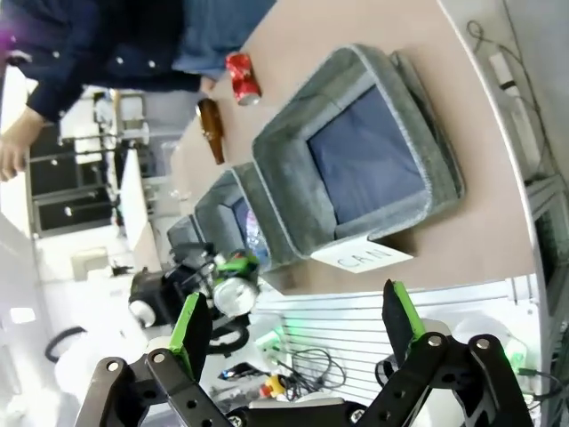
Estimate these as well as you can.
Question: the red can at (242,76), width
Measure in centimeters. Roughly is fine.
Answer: Maybe 5 centimeters.

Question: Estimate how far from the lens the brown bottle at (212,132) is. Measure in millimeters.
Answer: Estimated at 837 millimeters.

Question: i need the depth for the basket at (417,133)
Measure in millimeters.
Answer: Looks like 320 millimeters.

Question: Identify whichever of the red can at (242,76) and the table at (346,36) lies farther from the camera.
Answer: the red can

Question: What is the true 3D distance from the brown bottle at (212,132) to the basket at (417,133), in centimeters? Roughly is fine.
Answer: Straight line: 63 centimeters.

